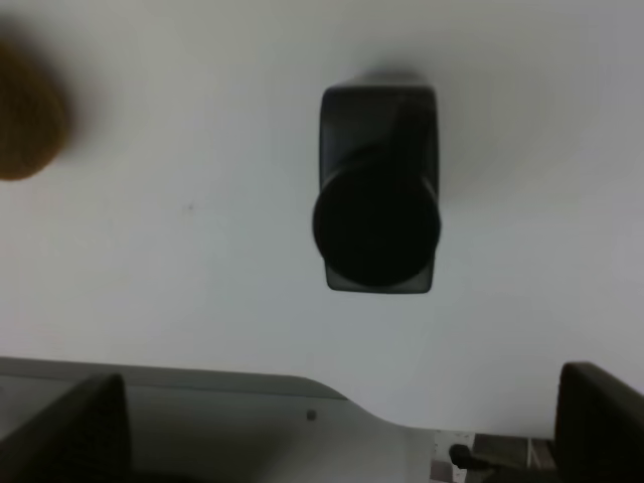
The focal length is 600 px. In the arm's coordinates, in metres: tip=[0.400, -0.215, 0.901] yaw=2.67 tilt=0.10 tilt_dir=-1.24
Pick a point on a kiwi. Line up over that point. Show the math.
Kiwi: pixel (32, 113)
Going straight down, the gripper lands at: (355, 194)
Offset right in the picture ~ -0.139 m
Offset up in the picture ~ 0.039 m
Picture right, in the arm's axes = (cos(yaw), sin(yaw)) = (cos(2.67), sin(2.67)) = (-0.891, 0.454)
Picture up, in the arm's axes = (-sin(yaw), cos(yaw)) = (-0.454, -0.891)
Move = offset right * picture right + offset up * picture up = -0.139 * (-0.891, 0.454) + 0.039 * (-0.454, -0.891) = (0.106, -0.098) m
Target = tip + move = (0.400, -0.215) + (0.106, -0.098) = (0.506, -0.313) m
Length of the move = sqrt(0.106**2 + (-0.098)**2) = 0.144 m
Lined up to begin with (within 0.02 m)? 0.144 >= 0.02, so no
